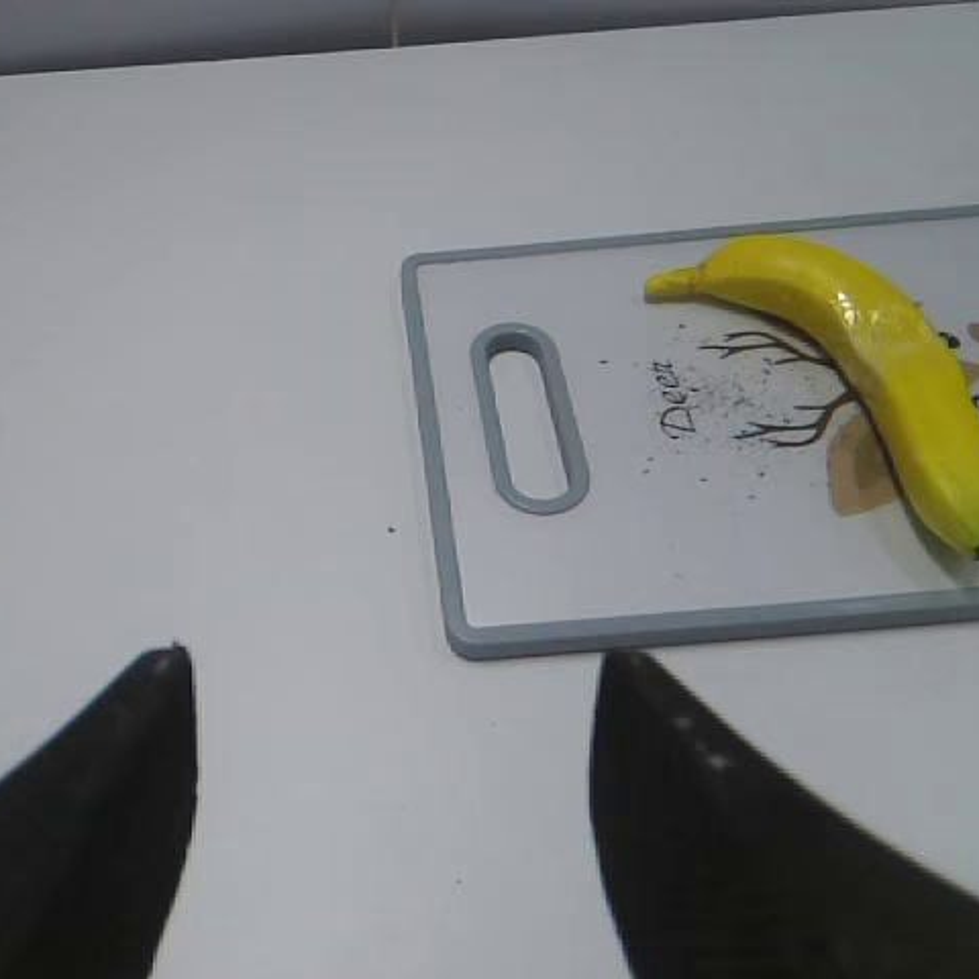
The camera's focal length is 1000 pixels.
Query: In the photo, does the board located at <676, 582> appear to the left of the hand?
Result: No
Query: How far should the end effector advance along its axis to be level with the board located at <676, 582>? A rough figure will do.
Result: 24cm
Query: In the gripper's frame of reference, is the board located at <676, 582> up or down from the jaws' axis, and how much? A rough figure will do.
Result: Down 11cm
